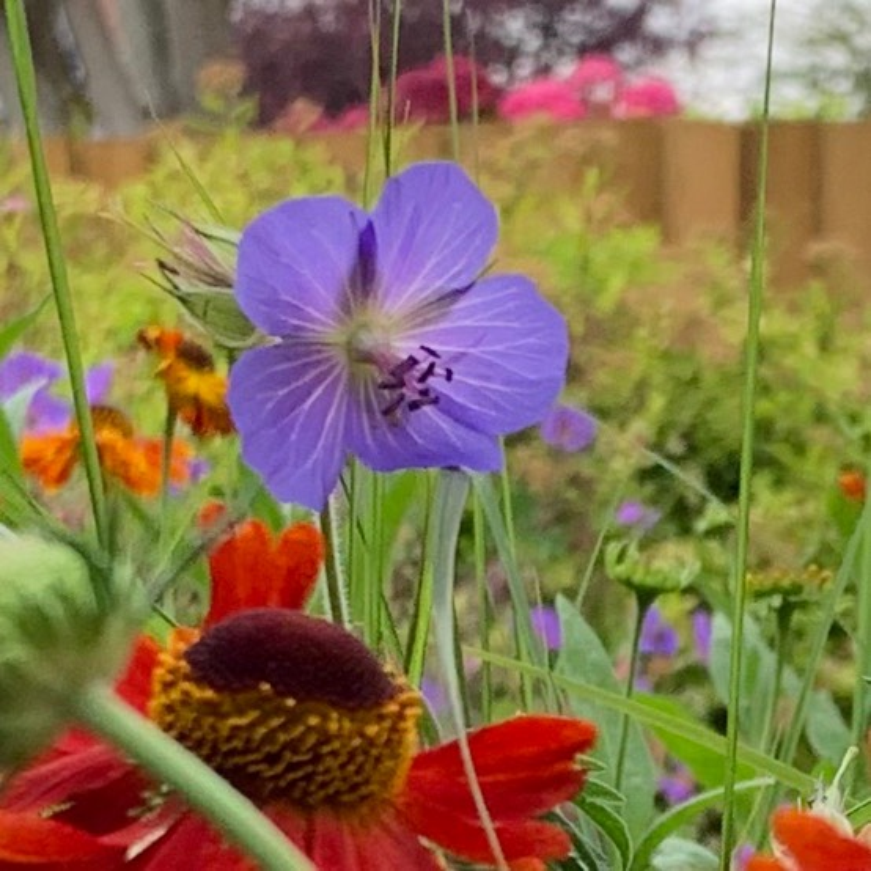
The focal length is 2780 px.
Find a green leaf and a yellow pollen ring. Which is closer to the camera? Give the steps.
Green leaf: at (606, 719), depth ≈ 34.6 cm
Yellow pollen ring: at (286, 739), depth ≈ 24.1 cm
Comparison: 24.1 < 34.6
Closer: yellow pollen ring
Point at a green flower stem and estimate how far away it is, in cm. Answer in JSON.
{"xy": [186, 777], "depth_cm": 19.7}
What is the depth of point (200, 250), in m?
0.26
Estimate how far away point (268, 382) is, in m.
0.25
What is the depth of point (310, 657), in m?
0.24
